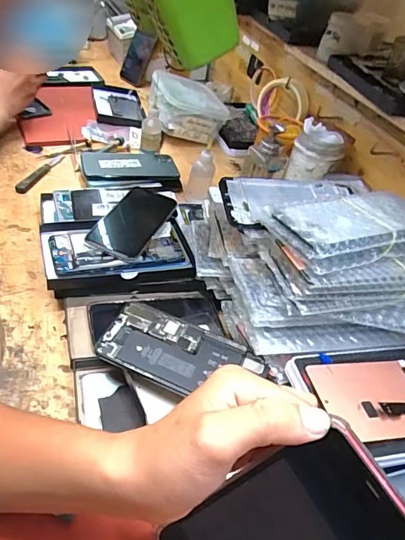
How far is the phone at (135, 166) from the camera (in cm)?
69.4
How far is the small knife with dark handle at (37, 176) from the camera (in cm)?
67.5
